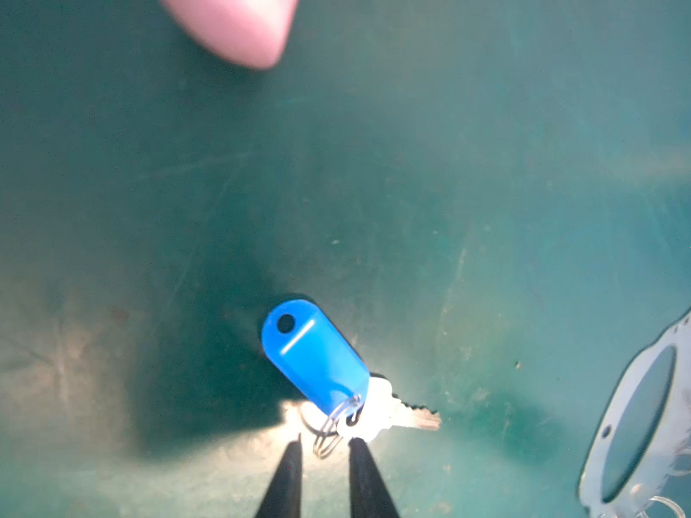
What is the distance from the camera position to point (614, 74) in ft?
0.437

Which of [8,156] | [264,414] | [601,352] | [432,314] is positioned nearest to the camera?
[8,156]

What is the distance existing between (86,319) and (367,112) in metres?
0.097

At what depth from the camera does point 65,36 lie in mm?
63

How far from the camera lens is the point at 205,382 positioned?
86 mm

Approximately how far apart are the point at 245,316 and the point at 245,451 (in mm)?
47

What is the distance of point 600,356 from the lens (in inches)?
6.70

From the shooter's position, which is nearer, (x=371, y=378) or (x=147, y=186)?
(x=147, y=186)

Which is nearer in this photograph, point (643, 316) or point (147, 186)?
point (147, 186)

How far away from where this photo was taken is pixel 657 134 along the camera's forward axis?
0.152 meters

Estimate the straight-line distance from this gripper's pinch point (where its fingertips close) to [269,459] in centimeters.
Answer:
2.5

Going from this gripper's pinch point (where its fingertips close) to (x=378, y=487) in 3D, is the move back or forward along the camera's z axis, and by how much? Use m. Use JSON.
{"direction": "back", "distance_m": 0.020}

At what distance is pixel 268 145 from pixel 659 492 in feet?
1.279

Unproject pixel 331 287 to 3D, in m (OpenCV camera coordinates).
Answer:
(-0.005, 0.010, 0.098)

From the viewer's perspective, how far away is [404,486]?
129 millimetres

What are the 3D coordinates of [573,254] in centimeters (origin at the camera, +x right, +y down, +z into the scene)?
(10.6, -0.1, 14.4)

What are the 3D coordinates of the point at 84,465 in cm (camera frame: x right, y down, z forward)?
(-7.7, 5.7, 7.6)

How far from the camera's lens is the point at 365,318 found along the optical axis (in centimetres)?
10.5

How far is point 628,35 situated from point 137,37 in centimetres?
17.5

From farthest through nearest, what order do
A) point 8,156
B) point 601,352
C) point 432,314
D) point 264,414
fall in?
point 601,352, point 432,314, point 264,414, point 8,156

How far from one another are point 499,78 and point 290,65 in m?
0.075

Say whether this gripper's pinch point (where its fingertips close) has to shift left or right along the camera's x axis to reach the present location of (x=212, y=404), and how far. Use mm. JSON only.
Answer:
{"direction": "left", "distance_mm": 36}

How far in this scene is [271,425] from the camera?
0.319ft

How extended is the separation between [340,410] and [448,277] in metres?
0.063

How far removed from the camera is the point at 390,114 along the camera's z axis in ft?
0.319

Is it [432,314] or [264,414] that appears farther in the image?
[432,314]

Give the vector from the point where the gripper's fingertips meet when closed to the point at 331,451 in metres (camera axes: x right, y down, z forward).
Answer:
(0.002, 0.012, 0.021)
